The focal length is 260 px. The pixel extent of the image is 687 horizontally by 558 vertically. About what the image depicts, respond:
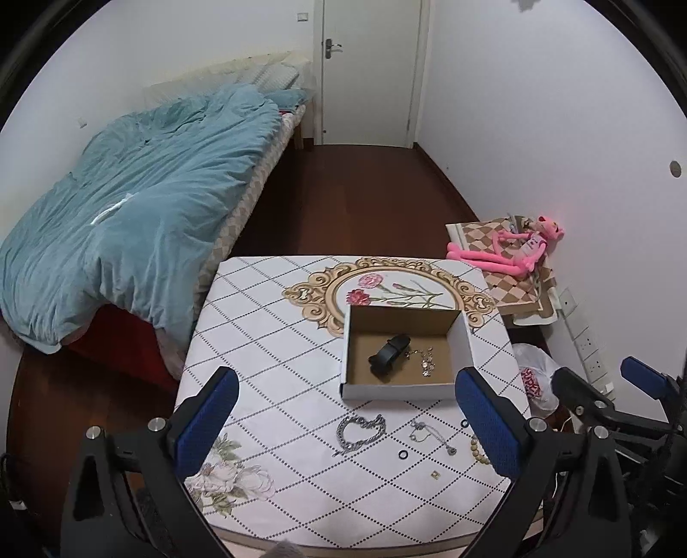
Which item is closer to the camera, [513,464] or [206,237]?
[513,464]

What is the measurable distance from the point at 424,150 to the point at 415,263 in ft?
6.429

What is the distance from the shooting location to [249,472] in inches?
10.70

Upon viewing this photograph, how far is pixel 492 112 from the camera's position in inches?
38.23

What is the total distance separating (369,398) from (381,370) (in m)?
0.043

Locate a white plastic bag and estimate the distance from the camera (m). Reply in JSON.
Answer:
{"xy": [536, 377], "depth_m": 0.621}

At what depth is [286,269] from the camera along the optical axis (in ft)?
1.677

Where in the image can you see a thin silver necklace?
(429,433)

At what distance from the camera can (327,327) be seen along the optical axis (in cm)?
42.9

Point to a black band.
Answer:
[388,352]

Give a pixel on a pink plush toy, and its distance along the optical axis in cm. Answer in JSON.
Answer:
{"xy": [511, 251], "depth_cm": 91.1}

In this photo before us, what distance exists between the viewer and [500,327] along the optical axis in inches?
17.14

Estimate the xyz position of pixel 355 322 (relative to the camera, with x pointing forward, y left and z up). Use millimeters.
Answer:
(403, -15, -47)

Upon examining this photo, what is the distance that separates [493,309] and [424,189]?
1.451m

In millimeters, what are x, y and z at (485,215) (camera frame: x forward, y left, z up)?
(1256, -765, 415)

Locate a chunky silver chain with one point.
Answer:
[358, 429]

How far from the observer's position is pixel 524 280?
33.00 inches

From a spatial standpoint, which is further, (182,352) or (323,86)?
(323,86)

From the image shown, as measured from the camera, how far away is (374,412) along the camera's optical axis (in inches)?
13.40

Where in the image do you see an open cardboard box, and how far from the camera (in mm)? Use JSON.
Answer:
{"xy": [461, 343], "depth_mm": 361}

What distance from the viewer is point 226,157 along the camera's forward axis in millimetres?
630

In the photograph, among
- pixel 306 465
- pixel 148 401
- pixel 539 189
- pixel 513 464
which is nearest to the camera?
pixel 513 464

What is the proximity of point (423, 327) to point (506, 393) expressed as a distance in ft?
0.615
